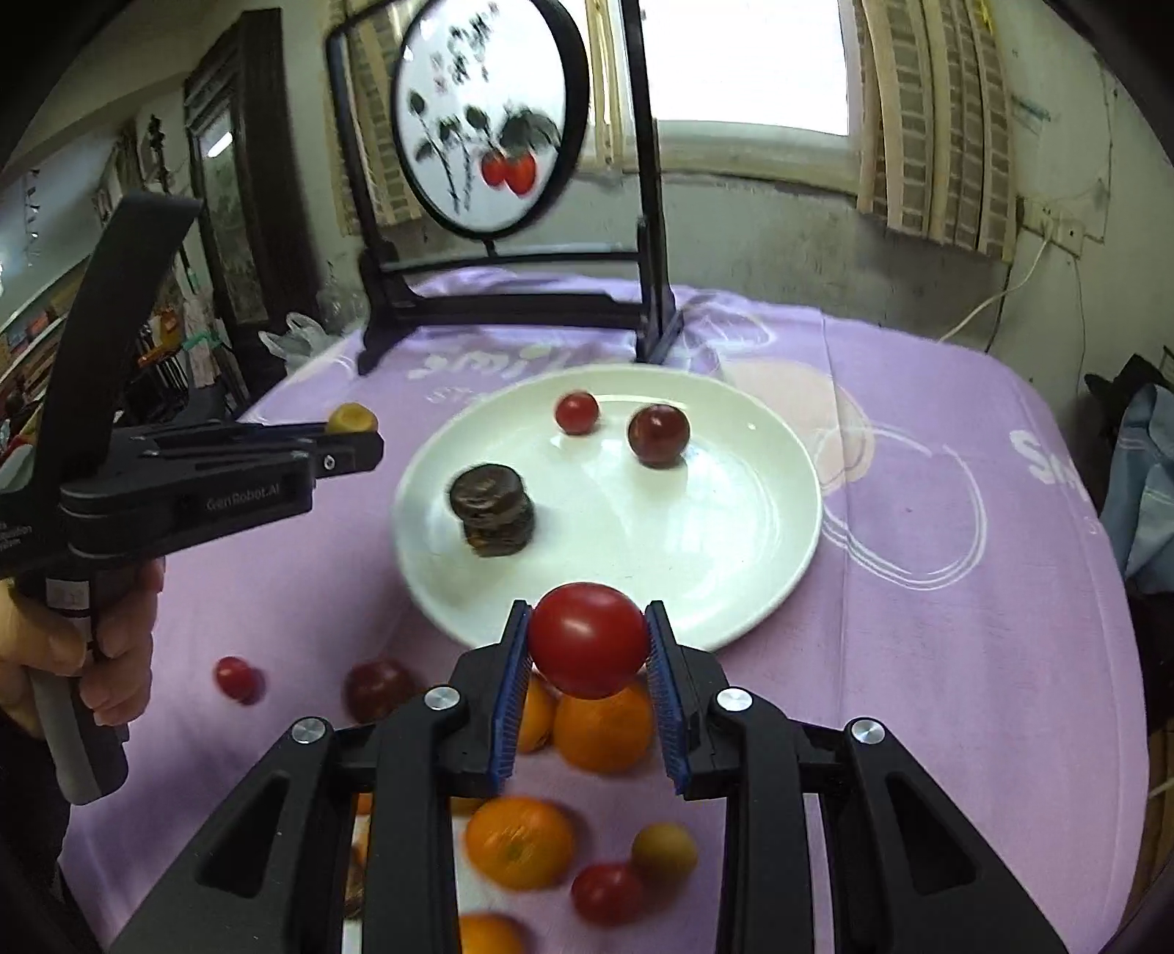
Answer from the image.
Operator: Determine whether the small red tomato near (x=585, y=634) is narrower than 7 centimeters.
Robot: yes
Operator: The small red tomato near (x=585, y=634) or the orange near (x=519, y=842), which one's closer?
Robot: the small red tomato
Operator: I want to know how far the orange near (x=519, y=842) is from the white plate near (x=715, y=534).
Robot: 19.1 centimeters
